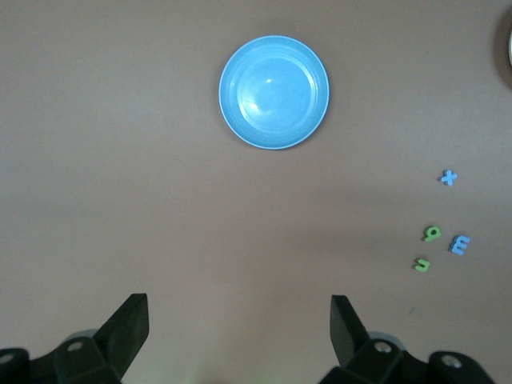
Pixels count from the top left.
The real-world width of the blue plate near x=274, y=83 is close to 7.8 inches.
